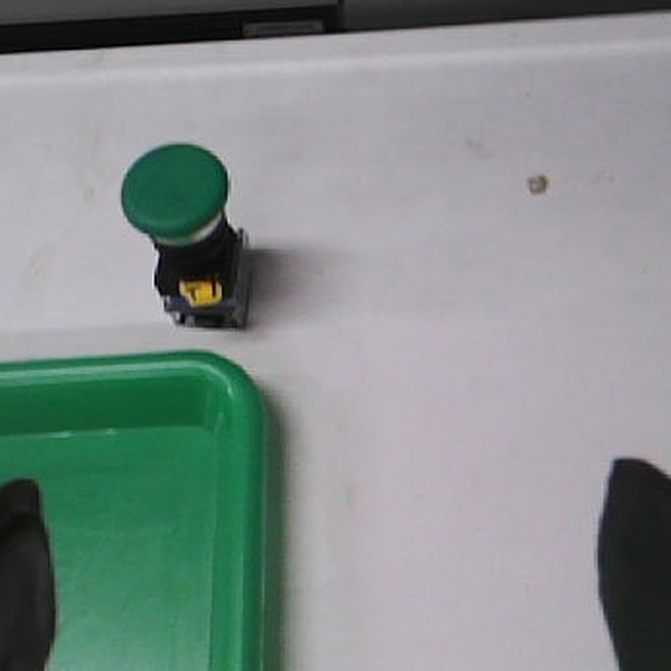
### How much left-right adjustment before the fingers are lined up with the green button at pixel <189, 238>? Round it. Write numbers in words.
five centimetres left

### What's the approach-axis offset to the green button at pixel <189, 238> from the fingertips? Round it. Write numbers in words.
twenty-one centimetres

